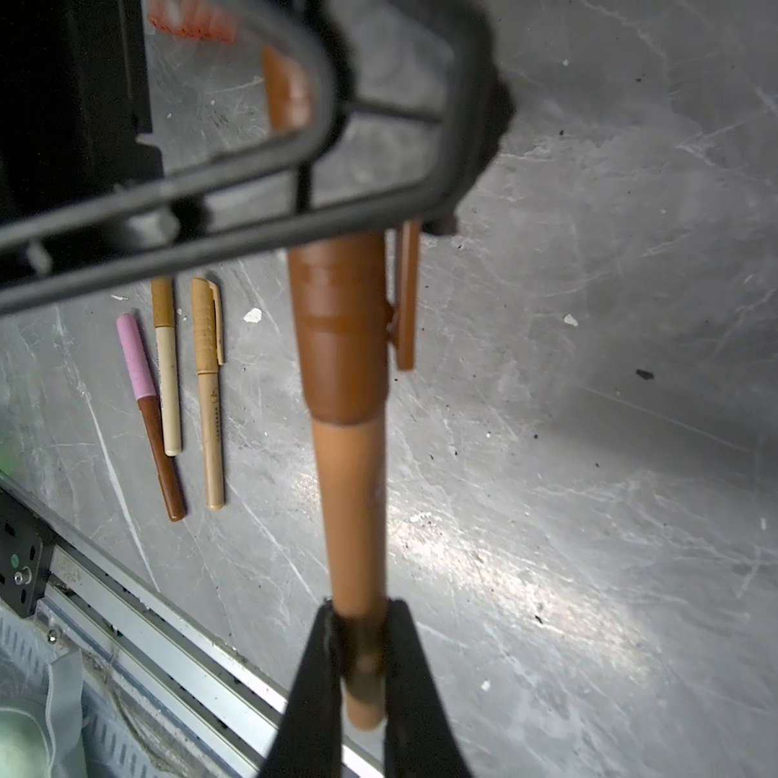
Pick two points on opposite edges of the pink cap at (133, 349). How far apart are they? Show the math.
Actual size ≈ 5.8 cm
Edges: (124, 314), (146, 396)
Size in pixels = √((146 − 124)² + (396 − 314)²) = 85 px
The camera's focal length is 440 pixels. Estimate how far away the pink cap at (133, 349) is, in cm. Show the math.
Distance = focal length × actual size ÷ size in pixels = 440 × 5.8 ÷ 85 = 30.0 cm
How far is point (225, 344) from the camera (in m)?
0.276
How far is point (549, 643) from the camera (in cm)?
19.5
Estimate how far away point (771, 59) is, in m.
0.165
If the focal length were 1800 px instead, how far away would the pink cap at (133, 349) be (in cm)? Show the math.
Distance = focal length × actual size ÷ size in pixels = 1800 × 5.8 ÷ 85 = 122.8 cm
